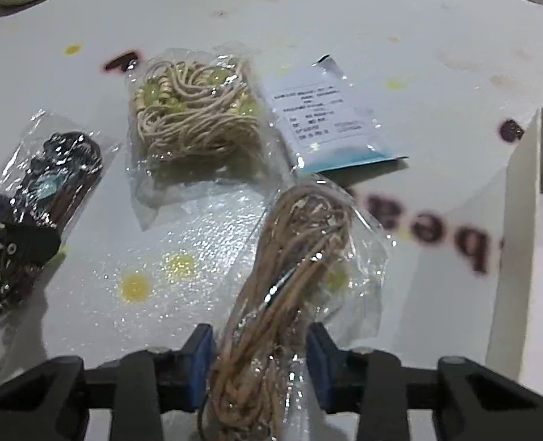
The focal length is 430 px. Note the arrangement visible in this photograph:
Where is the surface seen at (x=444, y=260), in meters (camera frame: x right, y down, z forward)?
(0.090, 0.021, 0.207)

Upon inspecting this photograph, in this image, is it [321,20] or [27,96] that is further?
[321,20]

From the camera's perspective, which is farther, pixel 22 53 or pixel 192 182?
pixel 22 53

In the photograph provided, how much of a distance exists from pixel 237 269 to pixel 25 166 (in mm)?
157

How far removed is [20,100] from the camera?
0.906 feet

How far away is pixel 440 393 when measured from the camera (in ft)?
0.287

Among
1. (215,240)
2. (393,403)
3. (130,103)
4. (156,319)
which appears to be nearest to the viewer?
(393,403)

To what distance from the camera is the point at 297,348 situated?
0.480ft

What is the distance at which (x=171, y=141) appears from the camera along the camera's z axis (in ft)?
0.723

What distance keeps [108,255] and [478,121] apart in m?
0.249

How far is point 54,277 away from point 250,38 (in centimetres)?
22.2

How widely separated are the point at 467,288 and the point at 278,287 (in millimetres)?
109

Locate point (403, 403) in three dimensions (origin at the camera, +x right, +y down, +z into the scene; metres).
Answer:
(0.026, 0.036, 0.076)

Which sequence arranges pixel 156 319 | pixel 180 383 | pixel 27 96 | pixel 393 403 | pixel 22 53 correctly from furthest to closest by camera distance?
pixel 22 53 > pixel 27 96 > pixel 156 319 > pixel 180 383 > pixel 393 403

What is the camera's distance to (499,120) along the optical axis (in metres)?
0.262

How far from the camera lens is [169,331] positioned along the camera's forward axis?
0.619ft

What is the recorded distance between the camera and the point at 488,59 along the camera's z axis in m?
0.300

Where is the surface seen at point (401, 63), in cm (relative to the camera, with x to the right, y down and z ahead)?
(9.7, -11.7, 29.0)

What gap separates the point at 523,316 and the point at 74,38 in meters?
0.378

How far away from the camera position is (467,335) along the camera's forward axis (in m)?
0.186

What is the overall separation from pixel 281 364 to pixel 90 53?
11.35 inches

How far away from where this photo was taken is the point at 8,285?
187 millimetres

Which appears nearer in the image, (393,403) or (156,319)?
(393,403)
